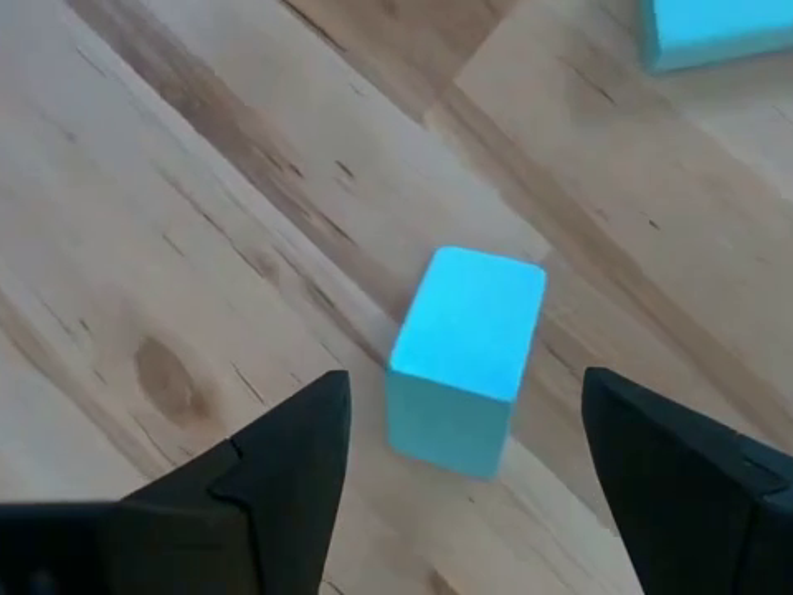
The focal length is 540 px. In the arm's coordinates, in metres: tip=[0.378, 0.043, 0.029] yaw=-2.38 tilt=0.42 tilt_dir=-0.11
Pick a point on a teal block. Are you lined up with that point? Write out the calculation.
Teal block: at (465, 354)
Going straight down, the gripper lands at: (482, 380)
Gap right in the picture ≈ -0.005 m
Gap up in the picture ≈ 0.005 m
Picture right, in the arm's axes = (cos(yaw), sin(yaw)) = (cos(-2.38), sin(-2.38)) = (-0.724, -0.690)
Picture up, in the arm's axes = (-sin(yaw), cos(yaw)) = (0.690, -0.724)
Move = gap right × picture right + gap up × picture up = -0.005 × (-0.724, -0.690) + 0.005 × (0.690, -0.724) = (0.007, 0.000) m
Target = tip + move = (0.378, 0.043) + (0.007, 0.000) = (0.385, 0.043) m
Length of the move = √(0.007² + 0.000²) = 0.007 m
Lined up (within 0.02 m)? 0.007 < 0.02, so yes
